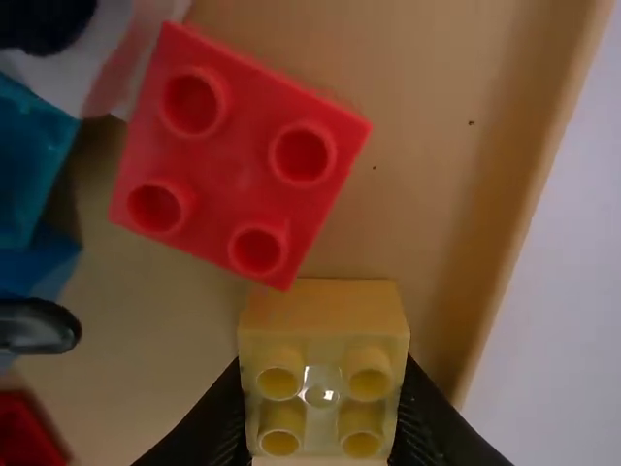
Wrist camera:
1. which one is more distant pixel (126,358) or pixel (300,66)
Pixel (126,358)
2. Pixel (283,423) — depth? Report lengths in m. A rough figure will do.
Around 0.07 metres
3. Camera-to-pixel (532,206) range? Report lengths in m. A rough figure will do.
Around 0.08 metres
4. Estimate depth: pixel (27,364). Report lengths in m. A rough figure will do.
Around 0.10 metres
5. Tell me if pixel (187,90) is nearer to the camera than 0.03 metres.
No
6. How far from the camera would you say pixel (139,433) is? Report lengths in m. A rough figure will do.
Around 0.11 metres
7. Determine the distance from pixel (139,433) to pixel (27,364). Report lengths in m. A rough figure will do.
Around 0.04 metres
